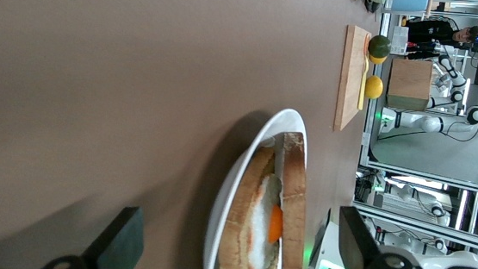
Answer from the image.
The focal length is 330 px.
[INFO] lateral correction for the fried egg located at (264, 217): right
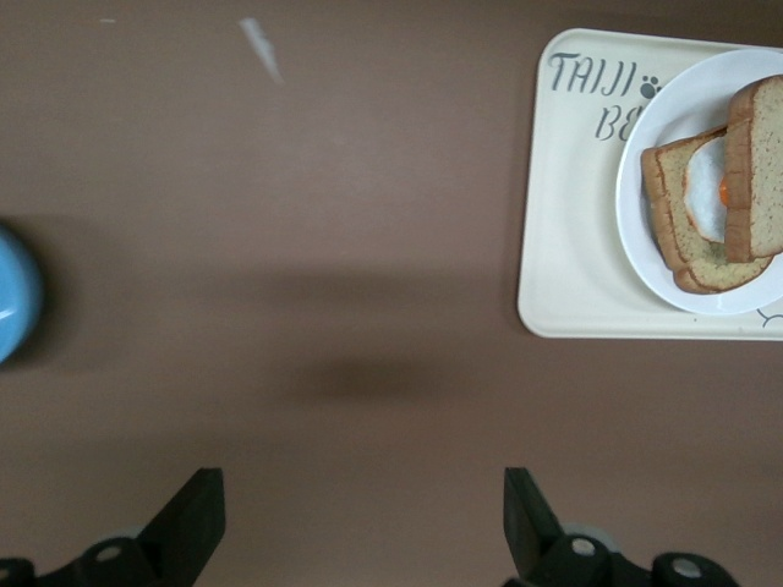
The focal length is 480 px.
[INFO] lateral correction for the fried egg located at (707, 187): right
